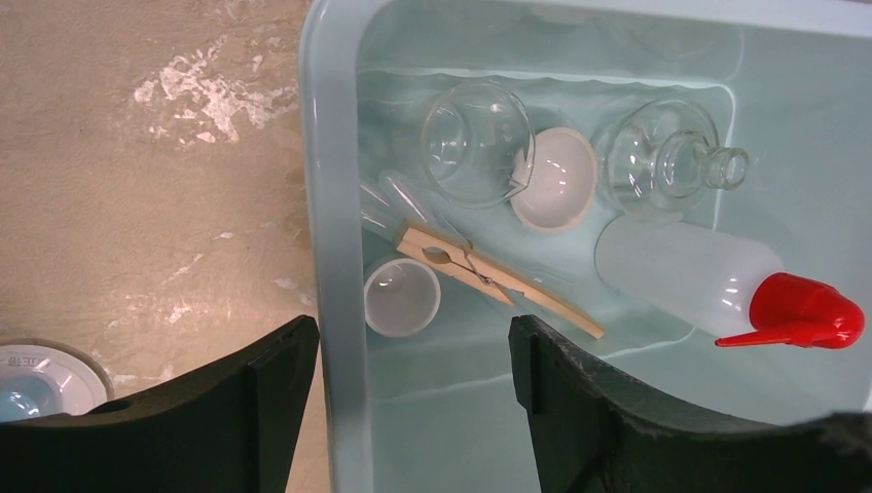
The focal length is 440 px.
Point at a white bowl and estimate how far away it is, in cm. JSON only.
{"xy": [554, 178], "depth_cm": 28.3}
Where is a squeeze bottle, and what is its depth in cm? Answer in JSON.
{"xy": [689, 278], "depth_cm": 25.1}
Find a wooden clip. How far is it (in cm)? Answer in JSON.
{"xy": [494, 279], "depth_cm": 26.1}
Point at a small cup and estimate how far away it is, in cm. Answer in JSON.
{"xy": [403, 296], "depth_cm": 26.3}
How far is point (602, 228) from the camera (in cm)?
31.3
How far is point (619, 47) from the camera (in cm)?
26.2
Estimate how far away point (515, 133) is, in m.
0.272
